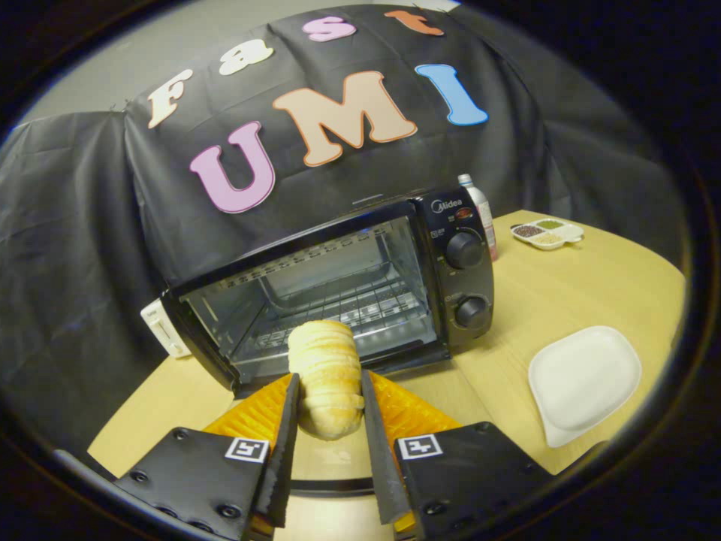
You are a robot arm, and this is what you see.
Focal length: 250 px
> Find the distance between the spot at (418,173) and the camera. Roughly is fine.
Maybe 65 cm.
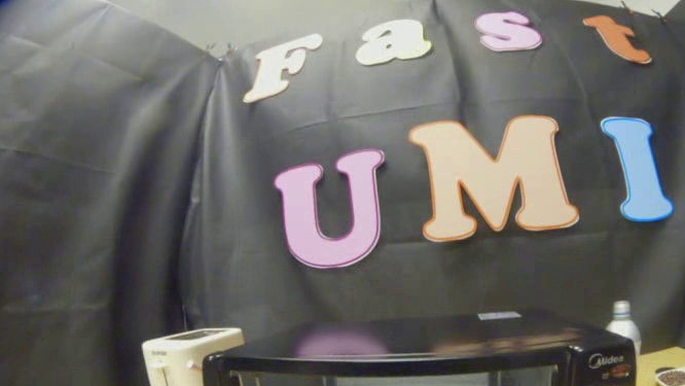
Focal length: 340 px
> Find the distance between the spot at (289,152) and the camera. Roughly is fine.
Maybe 94 cm.
